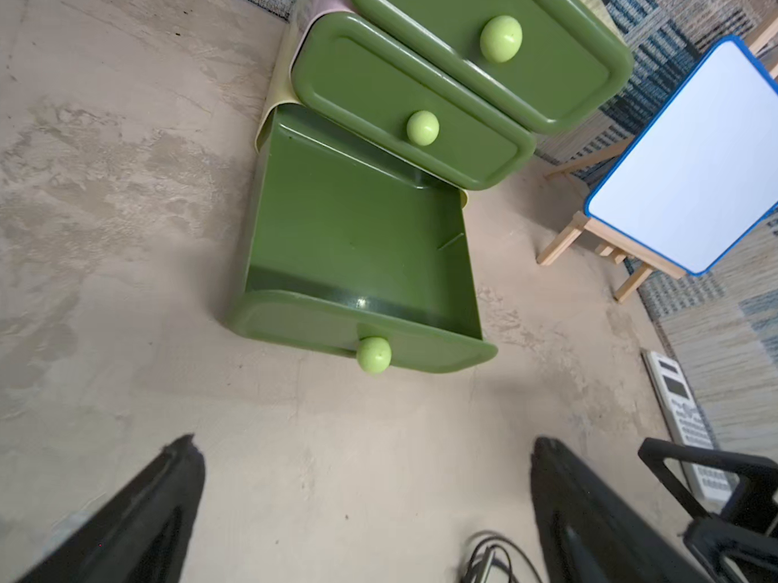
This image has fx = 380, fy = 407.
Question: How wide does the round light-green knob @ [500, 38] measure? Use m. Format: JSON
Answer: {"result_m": 0.023}

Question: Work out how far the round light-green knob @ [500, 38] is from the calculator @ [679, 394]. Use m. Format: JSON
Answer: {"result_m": 0.563}

